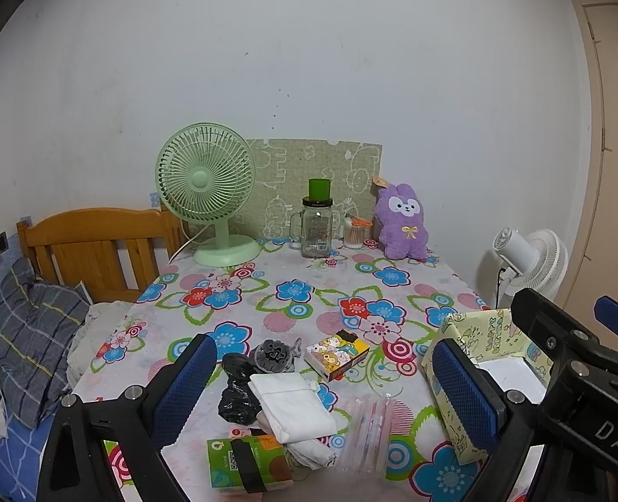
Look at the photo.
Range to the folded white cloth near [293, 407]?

Close to 232 millimetres.

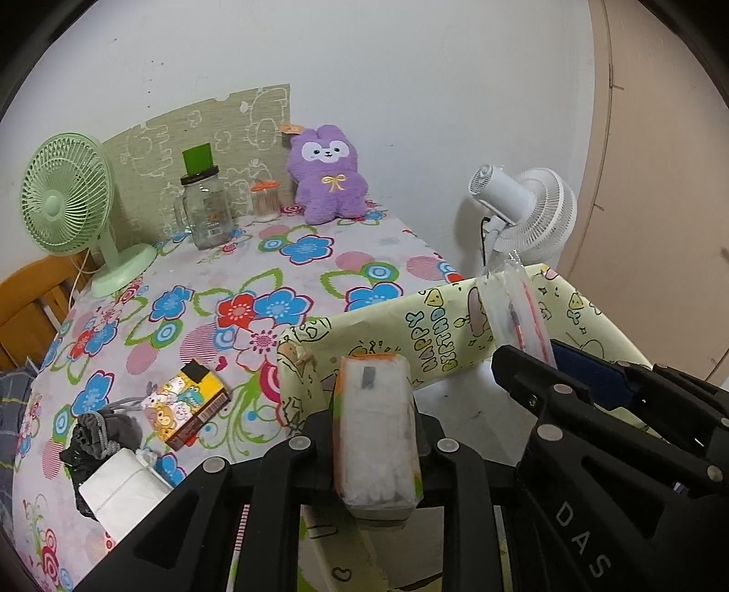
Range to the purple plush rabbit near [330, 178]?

Close to 455 millimetres.

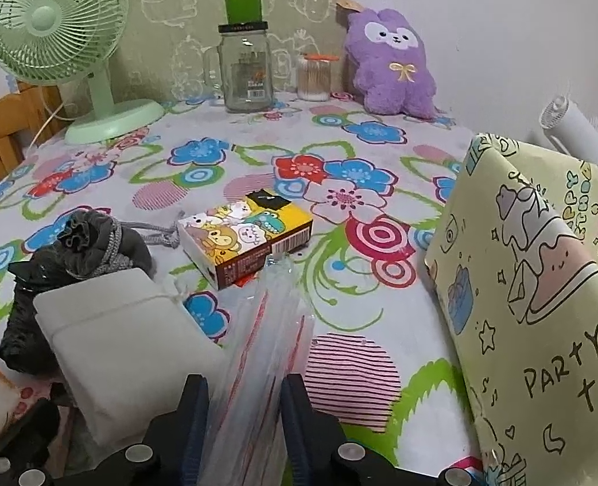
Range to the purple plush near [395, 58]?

Close to 487 millimetres.

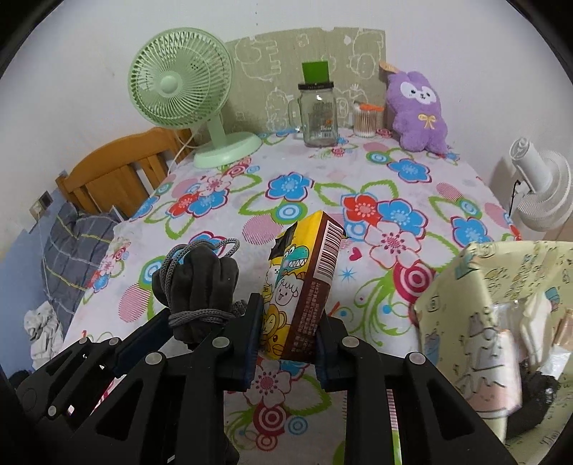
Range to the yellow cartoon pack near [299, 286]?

Close to 93 millimetres.

